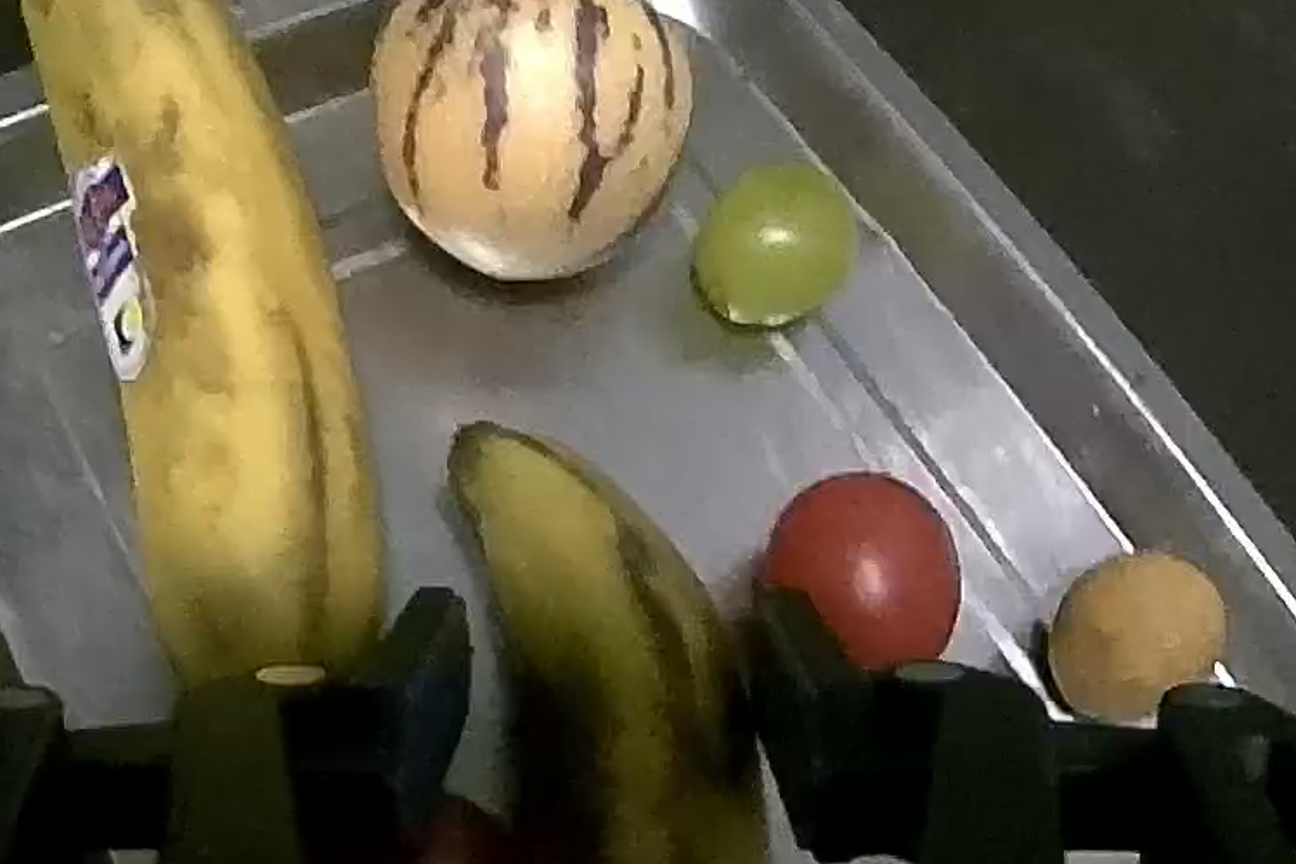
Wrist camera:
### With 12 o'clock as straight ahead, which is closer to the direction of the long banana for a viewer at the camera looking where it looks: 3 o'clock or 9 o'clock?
9 o'clock

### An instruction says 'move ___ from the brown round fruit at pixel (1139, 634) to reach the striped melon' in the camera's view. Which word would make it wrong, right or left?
Right

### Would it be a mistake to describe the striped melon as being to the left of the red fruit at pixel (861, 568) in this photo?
No

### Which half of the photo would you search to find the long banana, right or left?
Left

